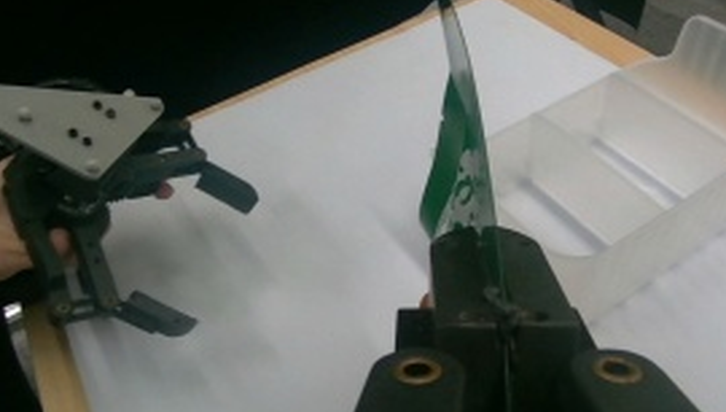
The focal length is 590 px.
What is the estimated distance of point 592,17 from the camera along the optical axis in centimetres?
152.1

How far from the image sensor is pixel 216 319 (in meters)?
0.408

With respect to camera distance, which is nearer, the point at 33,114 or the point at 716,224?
the point at 33,114

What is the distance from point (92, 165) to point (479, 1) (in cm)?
47.3

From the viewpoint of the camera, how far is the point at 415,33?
2.017ft

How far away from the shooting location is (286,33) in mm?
1413

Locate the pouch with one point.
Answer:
[458, 149]

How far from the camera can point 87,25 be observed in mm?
1125

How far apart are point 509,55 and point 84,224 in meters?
0.407

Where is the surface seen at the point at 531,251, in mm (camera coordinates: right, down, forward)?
(33, 9, 111)

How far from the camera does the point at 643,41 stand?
169.3cm

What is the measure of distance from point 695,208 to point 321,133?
31.5 cm

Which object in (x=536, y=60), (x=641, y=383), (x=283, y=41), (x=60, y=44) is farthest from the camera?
(x=283, y=41)

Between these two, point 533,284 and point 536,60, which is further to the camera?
point 536,60

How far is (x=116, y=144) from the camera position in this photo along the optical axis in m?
0.319

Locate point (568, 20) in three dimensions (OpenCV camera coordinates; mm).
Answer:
(227, -204, 633)

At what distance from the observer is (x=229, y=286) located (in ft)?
1.391

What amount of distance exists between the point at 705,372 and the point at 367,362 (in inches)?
8.00
